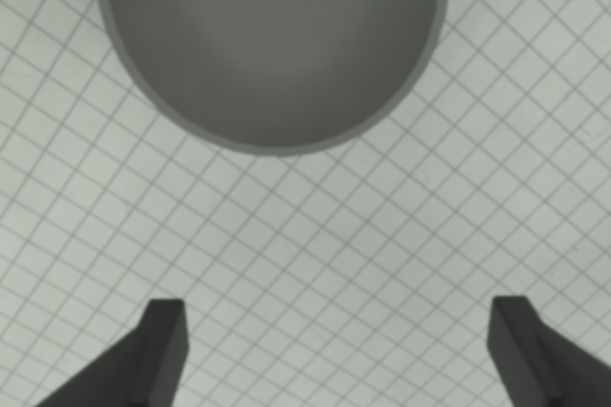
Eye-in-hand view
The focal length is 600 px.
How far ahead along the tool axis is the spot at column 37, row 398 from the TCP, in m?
0.103 m

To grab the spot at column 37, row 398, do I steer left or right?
left

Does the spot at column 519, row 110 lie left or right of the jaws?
right

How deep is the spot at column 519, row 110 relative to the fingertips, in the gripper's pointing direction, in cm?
10.2 cm

